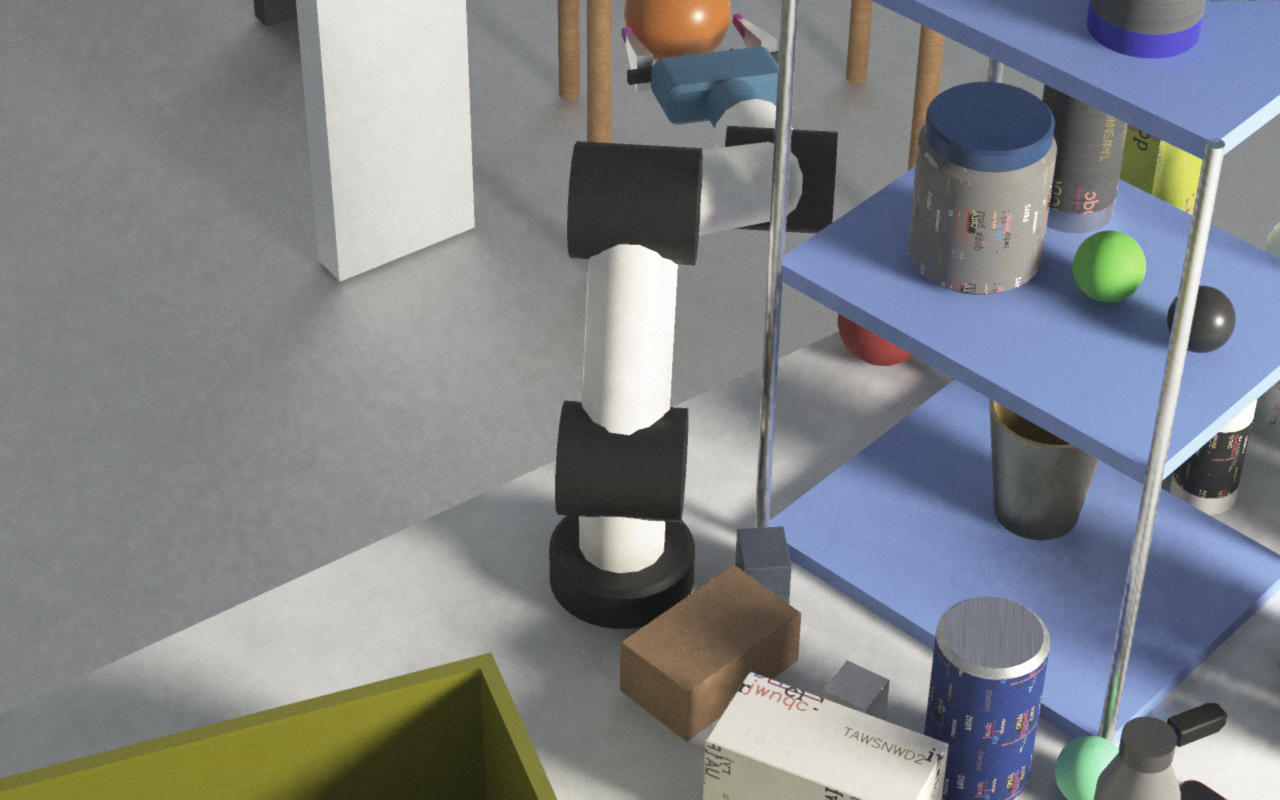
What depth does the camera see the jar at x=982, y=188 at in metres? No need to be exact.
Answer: 1.5 m
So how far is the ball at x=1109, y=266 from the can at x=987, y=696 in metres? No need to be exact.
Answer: 0.3 m
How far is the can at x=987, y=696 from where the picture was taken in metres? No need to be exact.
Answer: 1.5 m
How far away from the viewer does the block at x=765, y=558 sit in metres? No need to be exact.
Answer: 1.7 m
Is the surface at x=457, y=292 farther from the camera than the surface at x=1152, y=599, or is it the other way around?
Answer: The surface at x=457, y=292
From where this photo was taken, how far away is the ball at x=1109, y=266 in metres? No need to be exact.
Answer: 1.6 m
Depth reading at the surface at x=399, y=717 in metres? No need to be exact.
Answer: 1.5 m
